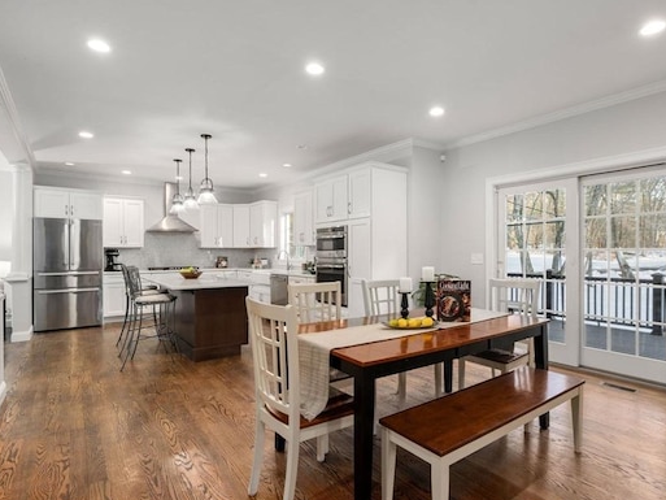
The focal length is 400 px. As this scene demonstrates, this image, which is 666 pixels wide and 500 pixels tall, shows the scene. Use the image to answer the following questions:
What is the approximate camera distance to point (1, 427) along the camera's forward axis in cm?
291

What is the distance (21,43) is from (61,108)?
1314 mm

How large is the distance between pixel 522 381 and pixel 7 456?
3.16 m

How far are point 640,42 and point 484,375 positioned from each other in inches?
116

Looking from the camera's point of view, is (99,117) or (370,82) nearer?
(370,82)

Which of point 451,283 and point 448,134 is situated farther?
point 448,134

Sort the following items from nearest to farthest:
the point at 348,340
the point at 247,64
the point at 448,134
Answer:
the point at 348,340 < the point at 247,64 < the point at 448,134

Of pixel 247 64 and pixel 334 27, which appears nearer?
pixel 334 27

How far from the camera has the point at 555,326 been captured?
413 cm

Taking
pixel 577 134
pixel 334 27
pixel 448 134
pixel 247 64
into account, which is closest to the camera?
pixel 334 27

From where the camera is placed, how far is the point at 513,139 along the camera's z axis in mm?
4345

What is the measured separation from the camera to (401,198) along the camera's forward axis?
498 centimetres

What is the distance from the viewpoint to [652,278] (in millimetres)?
3422

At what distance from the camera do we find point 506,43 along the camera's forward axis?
8.69 ft

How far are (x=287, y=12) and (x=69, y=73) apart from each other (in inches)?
78.5

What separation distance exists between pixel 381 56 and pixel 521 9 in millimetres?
970

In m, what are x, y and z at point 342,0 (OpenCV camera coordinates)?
(0.06, -1.41, 2.26)

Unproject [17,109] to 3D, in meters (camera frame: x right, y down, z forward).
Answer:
(-3.04, -1.35, 4.06)

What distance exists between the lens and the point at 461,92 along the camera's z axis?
3.48 m

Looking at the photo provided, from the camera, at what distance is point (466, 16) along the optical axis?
2362 mm

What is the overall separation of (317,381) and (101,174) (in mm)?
6869

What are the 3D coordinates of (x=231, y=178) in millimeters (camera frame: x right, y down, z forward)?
(-1843, -1312, 7460)

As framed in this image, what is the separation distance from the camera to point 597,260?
149 inches
